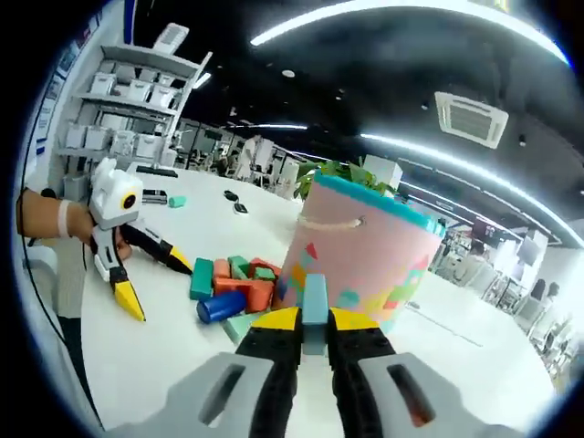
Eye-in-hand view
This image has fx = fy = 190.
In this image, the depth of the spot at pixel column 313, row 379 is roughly 15.8 cm.
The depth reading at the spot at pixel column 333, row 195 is 19.0 cm.
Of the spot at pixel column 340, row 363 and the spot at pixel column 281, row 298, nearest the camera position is the spot at pixel column 340, row 363.
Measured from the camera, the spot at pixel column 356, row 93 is 261.1 cm away.
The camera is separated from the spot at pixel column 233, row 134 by 532.4 cm.
